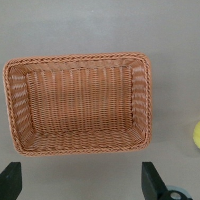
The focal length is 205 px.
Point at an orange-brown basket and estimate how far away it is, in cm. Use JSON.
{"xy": [78, 57], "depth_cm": 46.8}
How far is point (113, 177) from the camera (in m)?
0.585
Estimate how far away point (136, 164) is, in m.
0.580
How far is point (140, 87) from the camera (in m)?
0.505
